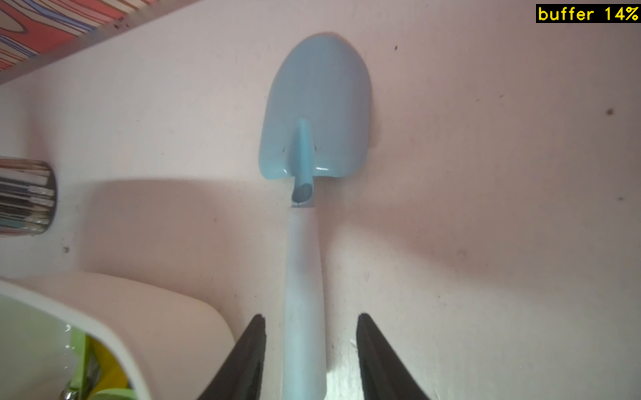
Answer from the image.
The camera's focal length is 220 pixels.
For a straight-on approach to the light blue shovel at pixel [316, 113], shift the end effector 0 centimeters right and 7 centimeters up.
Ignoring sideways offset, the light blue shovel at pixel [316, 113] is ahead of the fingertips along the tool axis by 7 centimeters.
